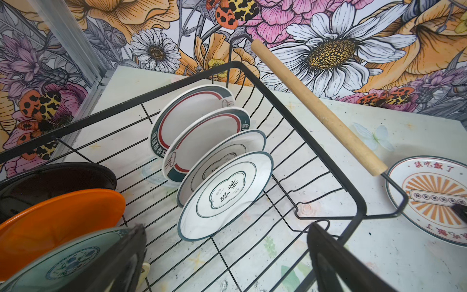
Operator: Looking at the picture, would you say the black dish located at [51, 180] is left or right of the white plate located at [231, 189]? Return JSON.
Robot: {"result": "left"}
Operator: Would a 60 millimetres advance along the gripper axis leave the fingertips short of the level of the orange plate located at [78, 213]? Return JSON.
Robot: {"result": true}
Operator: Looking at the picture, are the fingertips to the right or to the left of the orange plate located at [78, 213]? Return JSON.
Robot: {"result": "right"}
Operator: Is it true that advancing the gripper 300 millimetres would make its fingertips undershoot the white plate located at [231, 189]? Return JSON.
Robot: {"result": false}
